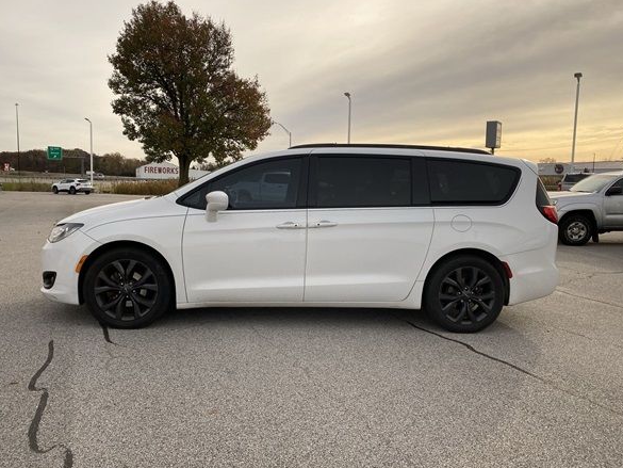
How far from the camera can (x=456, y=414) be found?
9.60 feet

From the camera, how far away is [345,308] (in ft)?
17.3

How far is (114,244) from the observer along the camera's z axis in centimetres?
433

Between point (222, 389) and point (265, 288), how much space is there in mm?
1337

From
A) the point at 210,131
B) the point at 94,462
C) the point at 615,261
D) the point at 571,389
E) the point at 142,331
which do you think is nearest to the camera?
the point at 94,462

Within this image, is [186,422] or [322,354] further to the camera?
[322,354]

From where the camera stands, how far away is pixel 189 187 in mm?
4471

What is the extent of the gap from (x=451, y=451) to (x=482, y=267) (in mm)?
2329

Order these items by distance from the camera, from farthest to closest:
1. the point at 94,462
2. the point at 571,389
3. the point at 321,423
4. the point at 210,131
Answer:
1. the point at 210,131
2. the point at 571,389
3. the point at 321,423
4. the point at 94,462

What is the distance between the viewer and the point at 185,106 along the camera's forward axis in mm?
26276

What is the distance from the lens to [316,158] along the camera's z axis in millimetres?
4522

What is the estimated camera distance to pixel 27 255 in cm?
841

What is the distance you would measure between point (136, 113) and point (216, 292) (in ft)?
81.9

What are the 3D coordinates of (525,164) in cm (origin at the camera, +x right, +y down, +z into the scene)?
(220, -71, 475)

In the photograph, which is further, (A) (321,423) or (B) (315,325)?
(B) (315,325)

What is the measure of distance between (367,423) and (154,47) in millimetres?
26966

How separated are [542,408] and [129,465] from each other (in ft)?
8.37

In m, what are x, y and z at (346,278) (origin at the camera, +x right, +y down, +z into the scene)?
(0.34, 0.43, 4.42)

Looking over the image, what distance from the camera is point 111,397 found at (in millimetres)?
3018

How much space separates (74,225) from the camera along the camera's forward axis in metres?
4.37

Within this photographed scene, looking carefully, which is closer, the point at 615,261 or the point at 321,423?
the point at 321,423

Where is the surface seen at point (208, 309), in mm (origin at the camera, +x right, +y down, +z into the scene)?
(-1134, 829, 5010)

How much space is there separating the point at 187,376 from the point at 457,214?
2.86m
